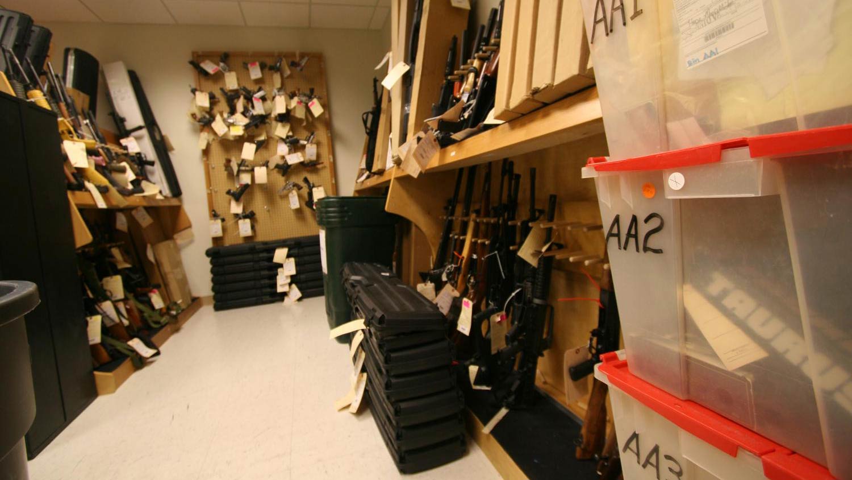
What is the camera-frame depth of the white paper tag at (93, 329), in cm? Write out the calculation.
Edges: (94, 315), (94, 344)
Physical span across the line of sight ~ 14.9 cm
Apparent span = 344 - 315 = 29 px
Focal length ~ 350 px
Depth = focal length * physical span / apparent span = 350 * 14.9 / 29 = 179.8 cm
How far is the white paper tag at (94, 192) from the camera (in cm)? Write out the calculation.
Edges: (87, 181), (104, 208)
Physical span across the line of sight ~ 17.0 cm
Apparent span = sqrt((104 - 87)**2 + (208 - 181)**2) = 32 px
Depth = focal length * physical span / apparent span = 350 * 17.0 / 32 = 185.9 cm
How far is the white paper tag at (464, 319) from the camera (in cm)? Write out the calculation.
Edges: (467, 298), (463, 334)
Physical span across the line of sight ~ 13.1 cm
Apparent span = sqrt((467 - 463)**2 + (334 - 298)**2) = 36 px
Depth = focal length * physical span / apparent span = 350 * 13.1 / 36 = 127.4 cm
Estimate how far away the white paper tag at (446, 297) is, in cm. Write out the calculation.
Edges: (454, 287), (439, 310)
Physical span across the line of sight ~ 11.3 cm
Apparent span = sqrt((454 - 439)**2 + (310 - 287)**2) = 27 px
Depth = focal length * physical span / apparent span = 350 * 11.3 / 27 = 146.5 cm
